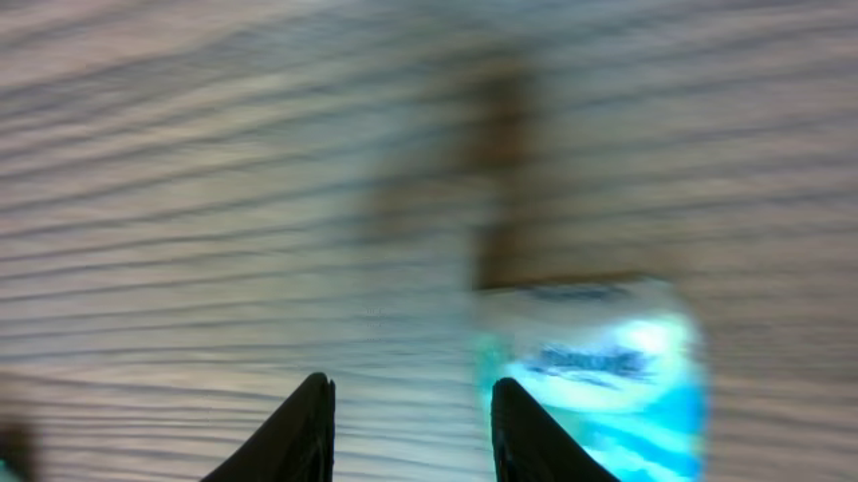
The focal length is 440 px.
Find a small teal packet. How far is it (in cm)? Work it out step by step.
Position in the image: (597, 342)
Endpoints: (477, 379), (705, 379)
Apparent size = 705 - 477 = 228 px
Real size: about 6.8 cm
Distance from the camera = focal length * real size / apparent size = 440 * 6.8 / 228 = 13.1 cm
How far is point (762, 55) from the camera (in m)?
0.098
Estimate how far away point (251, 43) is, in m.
0.108
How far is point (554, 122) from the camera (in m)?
0.108
